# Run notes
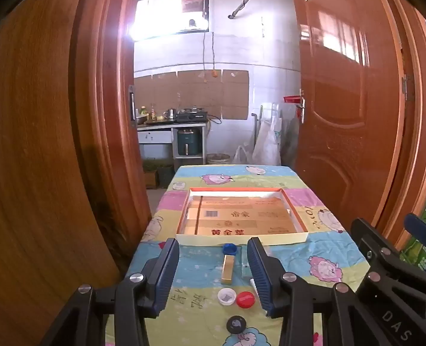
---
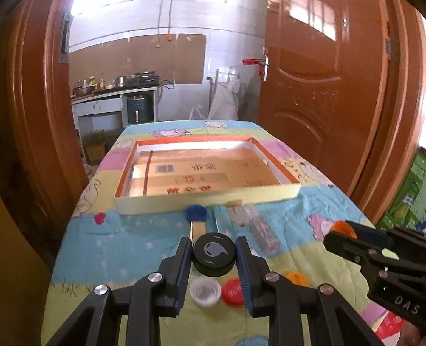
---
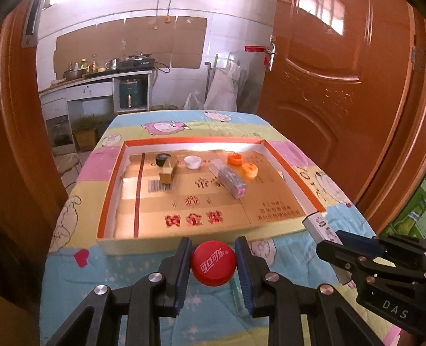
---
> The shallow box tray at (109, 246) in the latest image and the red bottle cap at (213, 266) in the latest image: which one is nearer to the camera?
red bottle cap
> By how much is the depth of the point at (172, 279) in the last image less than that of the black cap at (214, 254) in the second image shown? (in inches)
1.3
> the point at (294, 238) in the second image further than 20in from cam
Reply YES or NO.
NO
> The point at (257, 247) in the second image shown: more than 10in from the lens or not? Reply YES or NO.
NO
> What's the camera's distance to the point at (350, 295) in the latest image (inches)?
5.7
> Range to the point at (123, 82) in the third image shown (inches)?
55.6
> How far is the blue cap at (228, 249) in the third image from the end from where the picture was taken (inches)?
14.1
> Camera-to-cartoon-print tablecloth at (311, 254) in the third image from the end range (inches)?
13.0
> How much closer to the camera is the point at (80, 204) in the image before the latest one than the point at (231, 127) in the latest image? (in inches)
11.3
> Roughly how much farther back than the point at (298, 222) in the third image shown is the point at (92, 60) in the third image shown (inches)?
47.6
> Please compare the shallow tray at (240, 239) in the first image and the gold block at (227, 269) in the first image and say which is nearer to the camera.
gold block
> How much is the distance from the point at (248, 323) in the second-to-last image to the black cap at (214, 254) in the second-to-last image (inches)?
3.9
